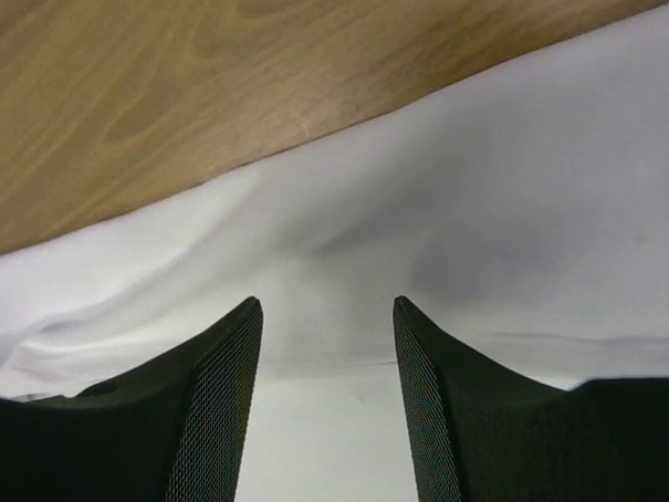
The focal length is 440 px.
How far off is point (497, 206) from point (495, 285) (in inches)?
1.17

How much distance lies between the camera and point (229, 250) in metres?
0.183

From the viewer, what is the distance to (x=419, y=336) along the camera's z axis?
0.345ft

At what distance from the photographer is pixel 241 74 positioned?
150mm

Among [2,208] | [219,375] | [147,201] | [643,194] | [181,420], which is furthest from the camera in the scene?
[2,208]

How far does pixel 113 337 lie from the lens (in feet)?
0.751

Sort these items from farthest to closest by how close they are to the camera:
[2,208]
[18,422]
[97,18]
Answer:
[2,208], [97,18], [18,422]

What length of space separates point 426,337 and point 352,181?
69 mm

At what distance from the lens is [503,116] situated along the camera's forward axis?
13.0 cm

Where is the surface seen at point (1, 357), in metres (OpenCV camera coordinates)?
(-0.206, 0.066, 0.270)

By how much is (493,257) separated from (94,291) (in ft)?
0.621

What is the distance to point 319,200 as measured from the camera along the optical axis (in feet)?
0.527

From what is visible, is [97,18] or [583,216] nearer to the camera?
[583,216]

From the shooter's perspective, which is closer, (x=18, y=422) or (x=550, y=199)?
(x=18, y=422)

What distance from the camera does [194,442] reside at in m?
0.084

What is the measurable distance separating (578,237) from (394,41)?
8.5 cm

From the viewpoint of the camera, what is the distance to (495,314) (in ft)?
0.518

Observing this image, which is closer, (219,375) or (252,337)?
(219,375)

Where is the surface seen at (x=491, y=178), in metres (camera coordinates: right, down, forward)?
(0.051, -0.023, 0.139)

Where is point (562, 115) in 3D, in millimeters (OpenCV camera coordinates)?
(67, -40, 126)

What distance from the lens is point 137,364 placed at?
0.233 meters

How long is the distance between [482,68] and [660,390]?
4.56 inches

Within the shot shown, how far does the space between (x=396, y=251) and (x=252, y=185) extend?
6.0cm
